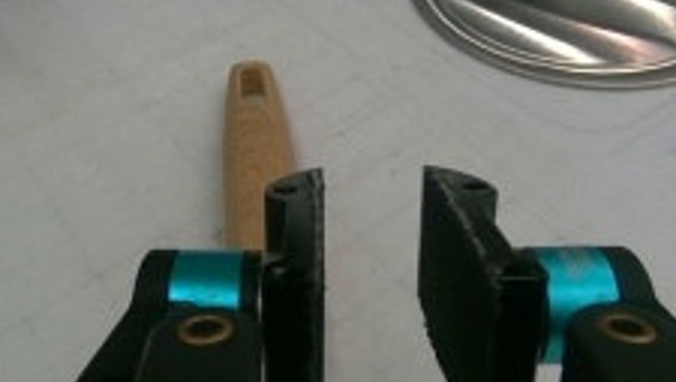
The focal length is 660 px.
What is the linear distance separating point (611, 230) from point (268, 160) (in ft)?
0.35

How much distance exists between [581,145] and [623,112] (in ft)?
0.08

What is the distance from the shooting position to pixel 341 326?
0.612 feet

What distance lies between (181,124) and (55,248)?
0.07 meters

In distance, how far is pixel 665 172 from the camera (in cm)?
21.9

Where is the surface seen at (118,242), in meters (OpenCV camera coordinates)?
(-0.071, 0.016, 0.208)

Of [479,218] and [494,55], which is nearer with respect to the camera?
[479,218]

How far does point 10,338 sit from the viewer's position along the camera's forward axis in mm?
186

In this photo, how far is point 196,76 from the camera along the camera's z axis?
0.26 metres

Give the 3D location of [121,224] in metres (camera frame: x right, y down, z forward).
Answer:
(-0.072, 0.011, 0.212)

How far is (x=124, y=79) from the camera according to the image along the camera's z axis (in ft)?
0.85

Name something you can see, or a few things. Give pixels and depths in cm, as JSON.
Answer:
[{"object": "handle", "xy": [253, 142], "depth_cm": 20.9}]

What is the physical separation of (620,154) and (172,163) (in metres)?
0.15

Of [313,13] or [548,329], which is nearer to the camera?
[548,329]

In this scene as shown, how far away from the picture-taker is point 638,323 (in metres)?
0.07

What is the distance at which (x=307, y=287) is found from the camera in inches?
2.94

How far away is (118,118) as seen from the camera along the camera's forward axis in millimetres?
245

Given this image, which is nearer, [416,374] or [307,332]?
[307,332]
